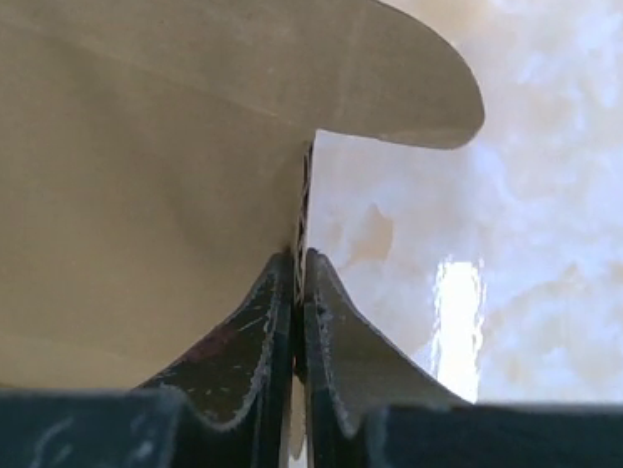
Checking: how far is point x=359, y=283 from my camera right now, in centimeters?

The depth is 25.0 cm.

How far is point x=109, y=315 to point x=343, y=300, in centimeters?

Around 14.0 cm.

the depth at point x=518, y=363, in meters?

It's 0.252 m away.

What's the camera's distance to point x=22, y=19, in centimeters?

It's roughly 20.9 cm from the lens.

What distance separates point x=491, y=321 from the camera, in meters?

The depth is 0.252 m.

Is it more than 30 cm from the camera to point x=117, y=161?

No

